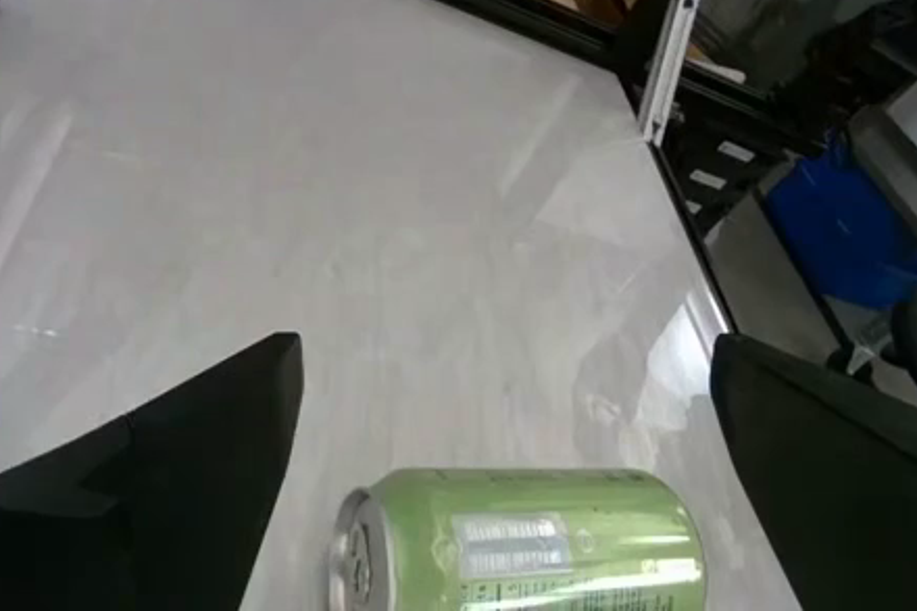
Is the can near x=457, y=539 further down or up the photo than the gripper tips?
down

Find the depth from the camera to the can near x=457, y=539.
about 19.2 centimetres

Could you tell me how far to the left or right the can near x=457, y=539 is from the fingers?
0.6 centimetres to the left

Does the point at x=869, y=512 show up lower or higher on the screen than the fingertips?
lower

